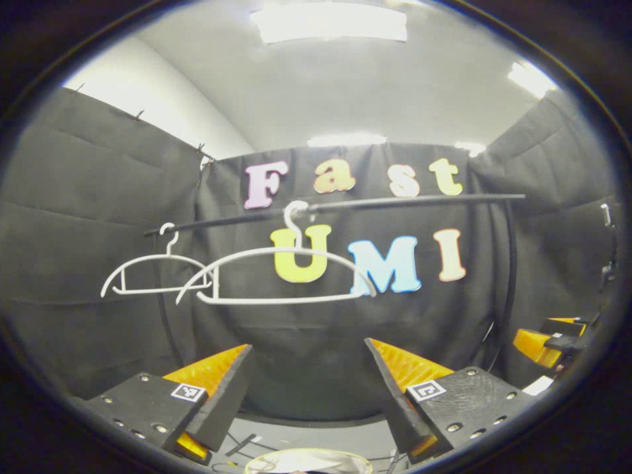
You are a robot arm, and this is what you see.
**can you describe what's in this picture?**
a fisheye view of an open gripper with orange and black fingers facing two white hangers on a dark rail, with colorful letters spelling "fast umi" on a black curtain behind.

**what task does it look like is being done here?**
probably handling clothes hangers on a rail

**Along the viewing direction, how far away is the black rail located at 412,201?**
0.337 metres

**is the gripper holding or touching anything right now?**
no, nothing

